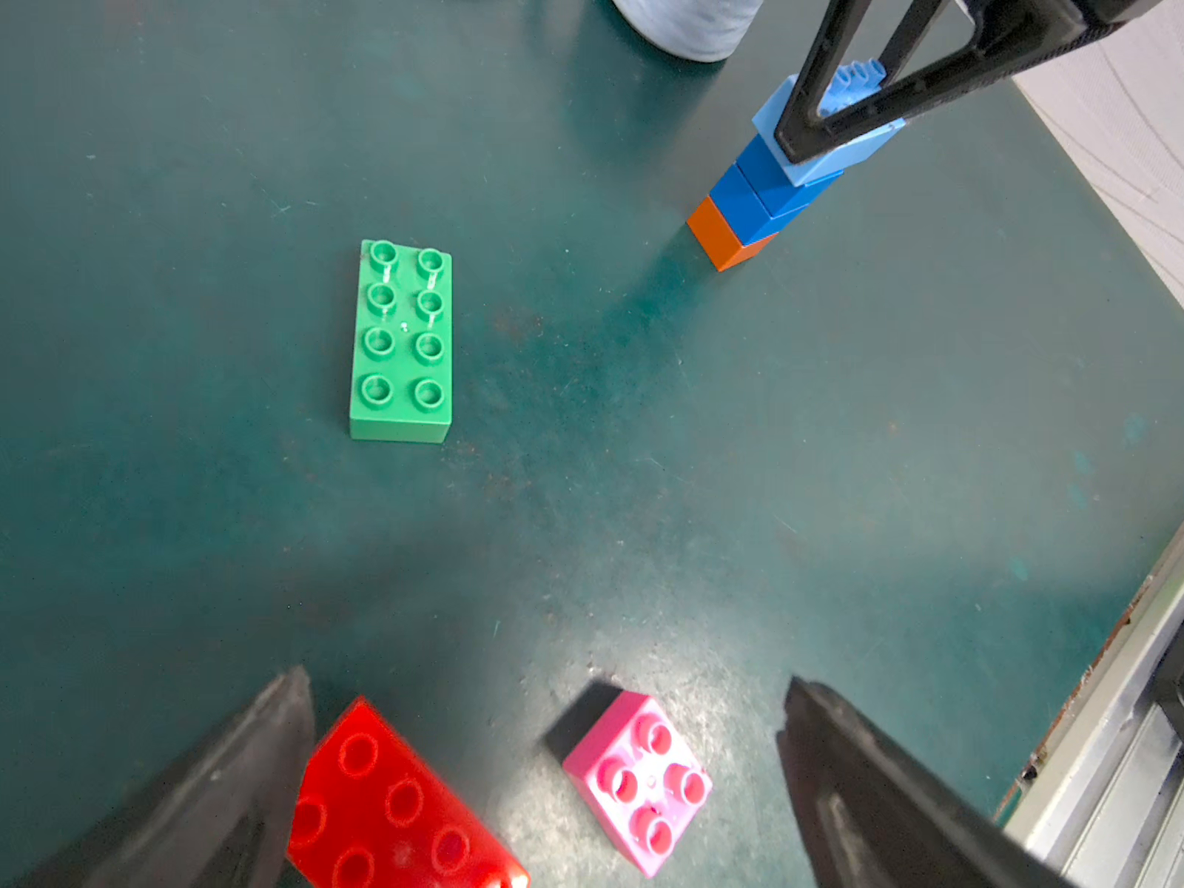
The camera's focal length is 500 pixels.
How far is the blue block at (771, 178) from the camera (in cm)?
21.2
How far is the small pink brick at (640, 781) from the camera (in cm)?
14.5
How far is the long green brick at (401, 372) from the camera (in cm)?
17.0
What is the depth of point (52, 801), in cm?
11.8
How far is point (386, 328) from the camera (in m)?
0.16
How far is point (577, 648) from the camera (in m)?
0.17
